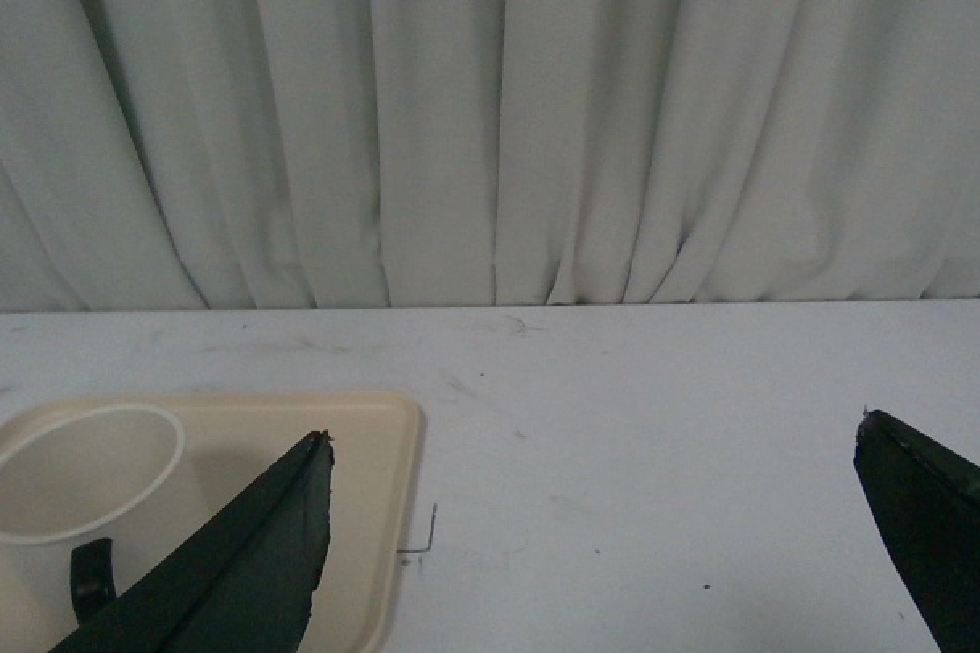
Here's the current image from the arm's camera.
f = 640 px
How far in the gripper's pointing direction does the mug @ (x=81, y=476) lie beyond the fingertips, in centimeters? 18.8
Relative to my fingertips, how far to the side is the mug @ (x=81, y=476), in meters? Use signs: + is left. +0.261
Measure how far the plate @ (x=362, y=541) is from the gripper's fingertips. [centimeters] 34.2
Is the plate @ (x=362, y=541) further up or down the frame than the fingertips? down
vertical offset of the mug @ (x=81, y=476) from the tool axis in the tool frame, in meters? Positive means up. -0.209
